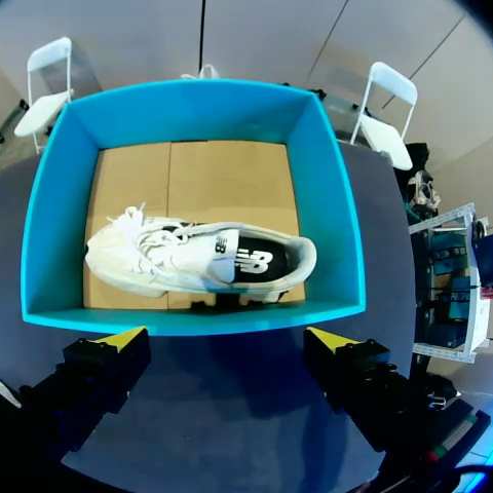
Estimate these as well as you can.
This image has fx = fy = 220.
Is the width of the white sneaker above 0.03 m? Yep.
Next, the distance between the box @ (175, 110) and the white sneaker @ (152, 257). Around 0.221 m.
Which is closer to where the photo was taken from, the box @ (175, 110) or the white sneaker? The white sneaker.
